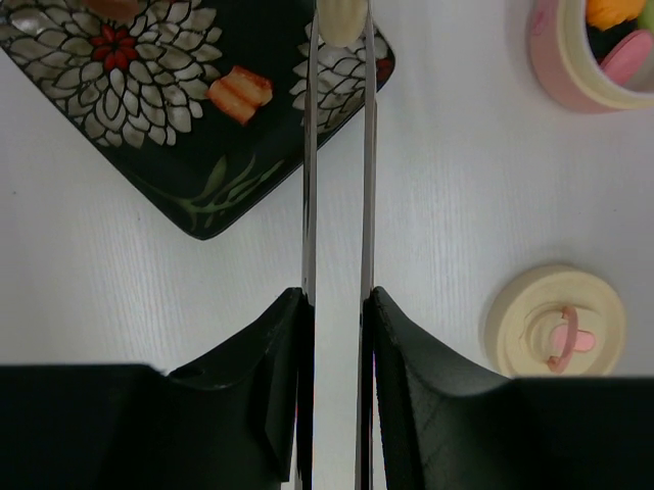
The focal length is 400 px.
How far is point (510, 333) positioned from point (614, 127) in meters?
0.19

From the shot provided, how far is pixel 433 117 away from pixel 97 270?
0.28m

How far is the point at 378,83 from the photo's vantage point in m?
0.28

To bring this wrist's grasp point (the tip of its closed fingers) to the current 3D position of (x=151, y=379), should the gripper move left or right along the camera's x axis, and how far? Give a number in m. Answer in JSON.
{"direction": "left", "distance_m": 0.017}

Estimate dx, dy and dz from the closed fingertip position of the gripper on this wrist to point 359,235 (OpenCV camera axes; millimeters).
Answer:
(20, -27, 165)

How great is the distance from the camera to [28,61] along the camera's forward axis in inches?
9.73

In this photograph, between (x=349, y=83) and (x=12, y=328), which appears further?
(x=12, y=328)

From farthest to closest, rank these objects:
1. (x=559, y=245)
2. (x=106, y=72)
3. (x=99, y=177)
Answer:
(x=559, y=245)
(x=99, y=177)
(x=106, y=72)

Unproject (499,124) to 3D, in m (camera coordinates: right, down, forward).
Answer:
(0.131, -0.095, 0.310)

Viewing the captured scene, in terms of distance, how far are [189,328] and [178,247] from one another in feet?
0.21

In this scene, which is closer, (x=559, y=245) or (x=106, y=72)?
(x=106, y=72)

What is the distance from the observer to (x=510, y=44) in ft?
0.99

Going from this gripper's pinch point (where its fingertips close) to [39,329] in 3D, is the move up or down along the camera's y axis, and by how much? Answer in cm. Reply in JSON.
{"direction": "down", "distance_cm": 4.5}

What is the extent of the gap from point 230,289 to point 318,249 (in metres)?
0.07

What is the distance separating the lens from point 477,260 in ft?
1.08

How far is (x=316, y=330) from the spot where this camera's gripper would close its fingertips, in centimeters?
18.1

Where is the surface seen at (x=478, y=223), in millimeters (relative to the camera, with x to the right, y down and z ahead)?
(119, -18, 322)

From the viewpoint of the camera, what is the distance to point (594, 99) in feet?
0.89

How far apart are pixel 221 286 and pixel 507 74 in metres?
0.28

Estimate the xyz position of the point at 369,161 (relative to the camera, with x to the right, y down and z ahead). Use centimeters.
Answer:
(2.8, -6.4, 30.3)

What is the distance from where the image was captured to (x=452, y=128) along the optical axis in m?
0.31

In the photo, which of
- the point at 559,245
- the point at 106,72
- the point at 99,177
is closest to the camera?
the point at 106,72

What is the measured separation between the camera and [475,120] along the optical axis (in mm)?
308

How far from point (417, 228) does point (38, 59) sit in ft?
0.93

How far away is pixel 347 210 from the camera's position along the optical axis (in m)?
0.31

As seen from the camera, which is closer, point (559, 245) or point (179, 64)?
point (179, 64)

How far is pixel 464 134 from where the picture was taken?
309 millimetres
